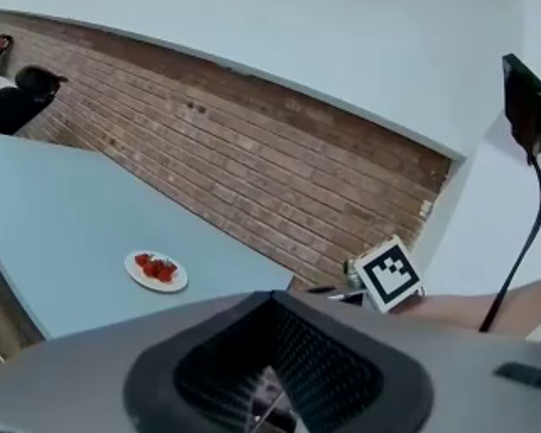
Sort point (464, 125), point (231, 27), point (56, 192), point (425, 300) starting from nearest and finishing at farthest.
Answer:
1. point (425, 300)
2. point (56, 192)
3. point (464, 125)
4. point (231, 27)

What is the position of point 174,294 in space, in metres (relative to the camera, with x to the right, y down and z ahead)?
(-0.218, 0.182, 0.567)

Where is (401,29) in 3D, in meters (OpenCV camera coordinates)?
(0.490, -0.667, 0.713)

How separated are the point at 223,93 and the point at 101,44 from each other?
102.8cm

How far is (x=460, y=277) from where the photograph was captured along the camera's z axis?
70.4 cm

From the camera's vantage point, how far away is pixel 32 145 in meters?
0.801

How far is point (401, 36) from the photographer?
717 mm

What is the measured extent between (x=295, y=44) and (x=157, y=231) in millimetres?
838

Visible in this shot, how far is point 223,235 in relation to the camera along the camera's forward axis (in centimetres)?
106.7

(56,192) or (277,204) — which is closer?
(56,192)

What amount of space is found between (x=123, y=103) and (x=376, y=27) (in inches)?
50.91

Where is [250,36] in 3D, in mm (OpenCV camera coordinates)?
(-82, -713, 854)

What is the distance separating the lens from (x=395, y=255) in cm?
28.1

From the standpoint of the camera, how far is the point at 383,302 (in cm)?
26.9

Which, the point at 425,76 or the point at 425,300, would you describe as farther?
the point at 425,76

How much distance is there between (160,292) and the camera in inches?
21.39

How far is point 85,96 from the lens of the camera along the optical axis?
4.153ft

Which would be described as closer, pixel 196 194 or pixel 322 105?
pixel 322 105

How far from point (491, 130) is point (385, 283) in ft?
2.408

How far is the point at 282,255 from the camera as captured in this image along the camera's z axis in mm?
1045

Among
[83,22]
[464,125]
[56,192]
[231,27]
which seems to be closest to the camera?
[56,192]

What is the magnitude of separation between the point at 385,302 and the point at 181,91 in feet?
3.995

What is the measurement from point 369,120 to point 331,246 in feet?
1.658
